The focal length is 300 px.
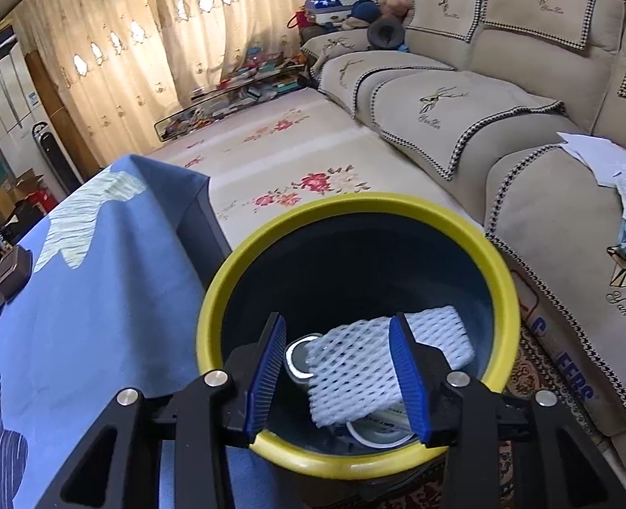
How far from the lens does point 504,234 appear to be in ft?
2.05

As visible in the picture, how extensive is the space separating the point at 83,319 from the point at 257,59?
261.2 centimetres

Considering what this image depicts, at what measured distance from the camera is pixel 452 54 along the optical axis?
3.937 ft

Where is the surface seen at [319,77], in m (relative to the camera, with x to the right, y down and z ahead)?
(0.026, -1.123, 1.700)

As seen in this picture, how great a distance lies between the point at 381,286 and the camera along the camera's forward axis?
12.17 inches

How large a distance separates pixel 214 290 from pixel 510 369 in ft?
0.72

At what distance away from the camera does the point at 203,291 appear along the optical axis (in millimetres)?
297

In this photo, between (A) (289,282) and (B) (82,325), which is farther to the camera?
(A) (289,282)

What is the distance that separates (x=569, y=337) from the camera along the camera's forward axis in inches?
20.00

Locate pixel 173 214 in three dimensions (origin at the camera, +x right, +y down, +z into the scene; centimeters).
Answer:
(-21.1, -5.9, 41.9)

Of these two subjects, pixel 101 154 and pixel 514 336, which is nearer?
pixel 514 336

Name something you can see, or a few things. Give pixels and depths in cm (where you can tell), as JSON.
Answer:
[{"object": "yellow-rimmed bin", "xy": [496, 269], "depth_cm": 18.6}, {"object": "white foam net", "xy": [364, 368]}, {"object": "beige sofa", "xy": [536, 121], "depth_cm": 65.5}]

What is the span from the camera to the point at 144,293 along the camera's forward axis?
0.753ft

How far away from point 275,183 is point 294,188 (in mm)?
107

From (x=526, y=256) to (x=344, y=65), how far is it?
4.415 ft

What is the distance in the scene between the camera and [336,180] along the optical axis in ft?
3.72

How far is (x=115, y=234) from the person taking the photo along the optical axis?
10.23 inches

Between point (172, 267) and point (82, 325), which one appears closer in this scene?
point (82, 325)
